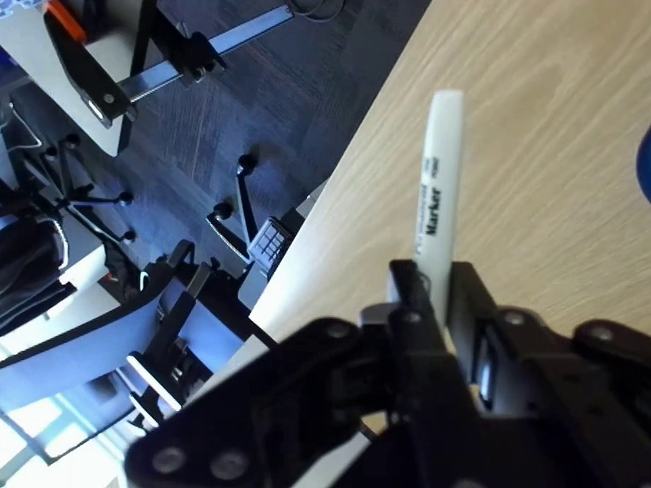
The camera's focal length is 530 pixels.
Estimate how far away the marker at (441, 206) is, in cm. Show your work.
Physical size ≈ 1.2 cm
Opposite edges: (418, 204), (457, 208)
Size in the image = sqrt((457 - 418)^2 + (208 - 204)^2) = 39 px
Depth = focal length * physical size / size in the image = 530 * 1.2 / 39 = 16.3 cm
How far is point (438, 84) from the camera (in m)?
0.391
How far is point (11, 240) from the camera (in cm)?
242.2
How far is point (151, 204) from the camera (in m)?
2.712
